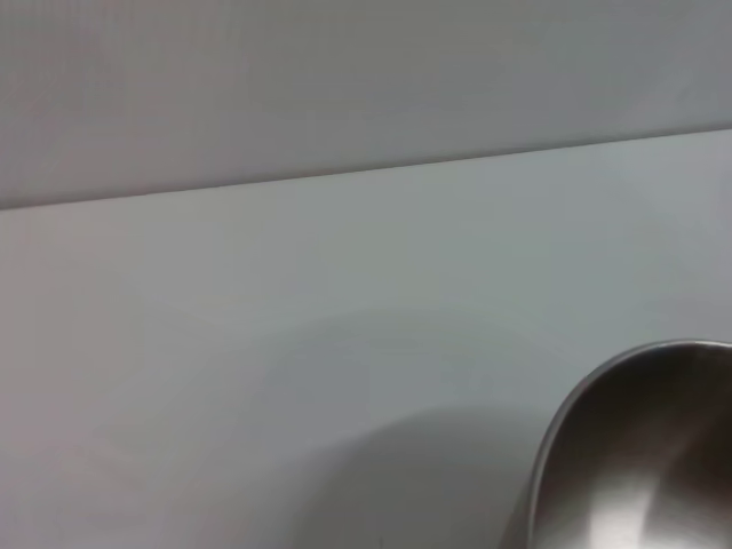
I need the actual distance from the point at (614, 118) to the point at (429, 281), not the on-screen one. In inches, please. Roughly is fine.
About 8 inches.

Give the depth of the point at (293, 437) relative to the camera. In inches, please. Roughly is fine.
About 12 inches.

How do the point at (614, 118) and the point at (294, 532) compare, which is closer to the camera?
The point at (294, 532).

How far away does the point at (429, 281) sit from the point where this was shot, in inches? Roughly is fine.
About 15 inches.

